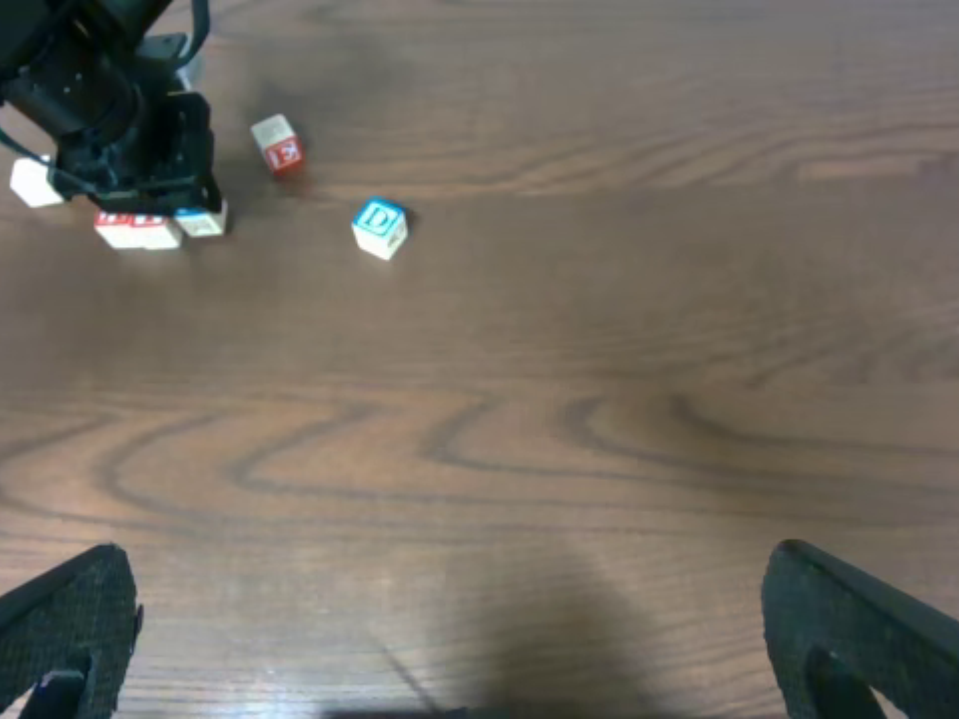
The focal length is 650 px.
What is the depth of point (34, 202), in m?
0.562
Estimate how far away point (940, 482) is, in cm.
40.9
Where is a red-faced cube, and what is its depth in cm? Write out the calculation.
Position in the image: (278, 142)
Edges: (268, 121), (293, 171)
Size in the image = √((293 − 268)² + (171 − 121)²) = 56 px
Actual size ≈ 4.4 cm
Distance from the camera = focal length × actual size / size in the image = 650 × 4.4 / 56 = 51.1 cm
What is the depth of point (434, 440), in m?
0.447
